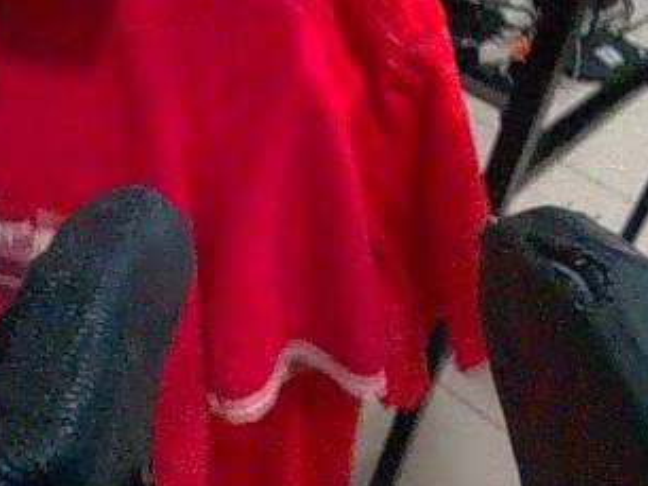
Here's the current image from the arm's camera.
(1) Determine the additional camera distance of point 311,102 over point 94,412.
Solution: 25.8 cm
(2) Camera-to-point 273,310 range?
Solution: 38.9 cm
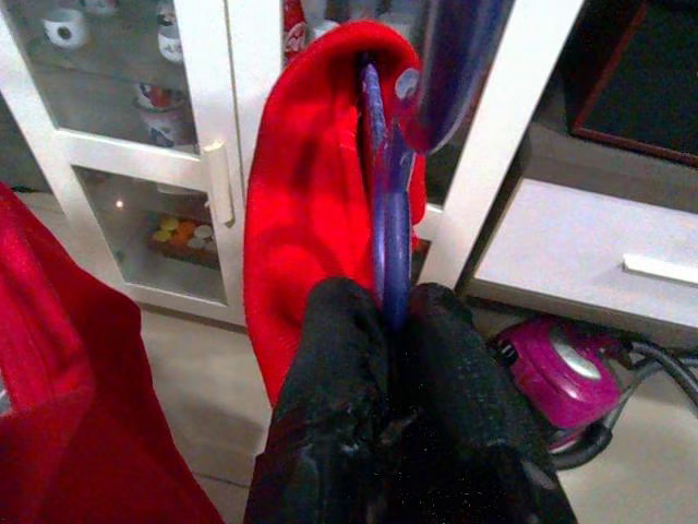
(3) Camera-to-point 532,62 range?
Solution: 45.4 cm
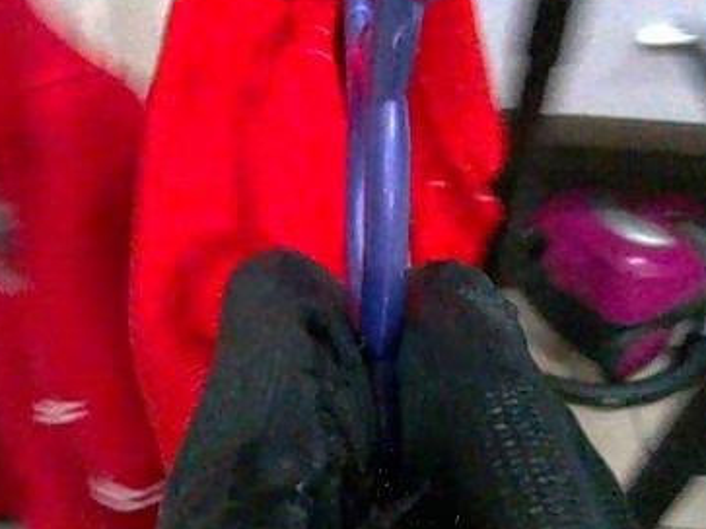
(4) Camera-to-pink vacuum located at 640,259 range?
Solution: 98.6 cm
